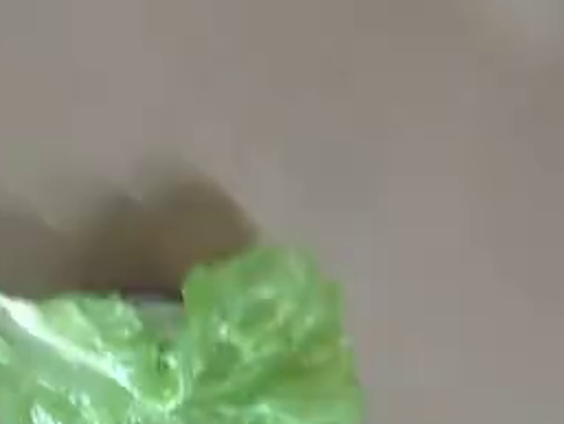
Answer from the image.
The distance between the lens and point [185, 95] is 35.2 centimeters.
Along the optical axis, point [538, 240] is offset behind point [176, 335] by 13.1 centimeters.
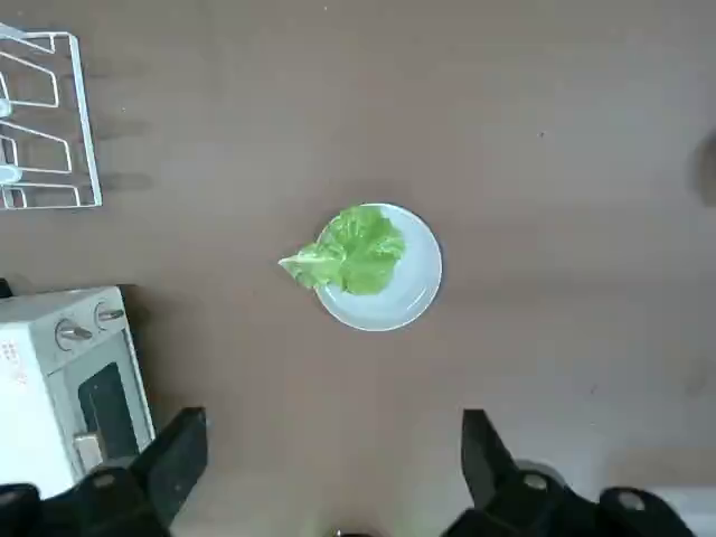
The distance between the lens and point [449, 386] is 67.1 centimeters.
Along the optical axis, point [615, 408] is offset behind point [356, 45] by 9.9 centimeters.
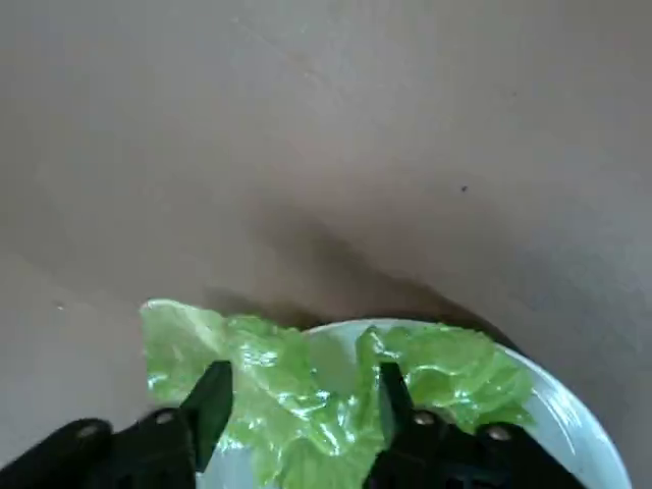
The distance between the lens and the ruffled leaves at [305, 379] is 15.0 centimeters.
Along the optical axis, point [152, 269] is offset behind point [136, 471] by 10.3 centimeters.
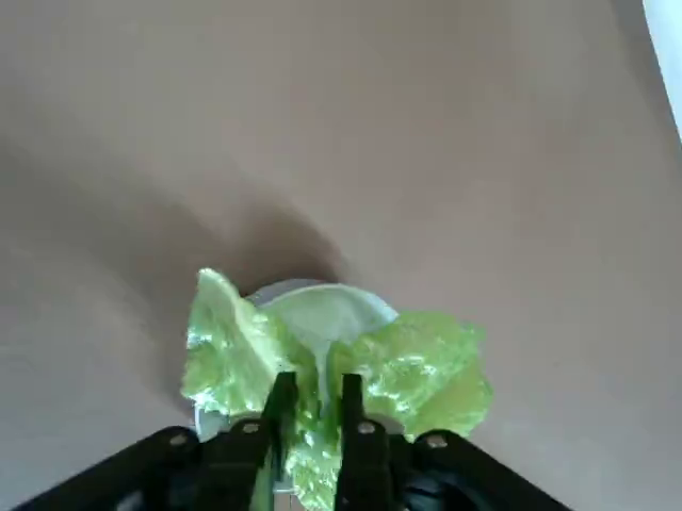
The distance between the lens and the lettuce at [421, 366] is 15.5 centimeters.
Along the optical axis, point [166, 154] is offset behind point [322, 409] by 5.2 centimeters.
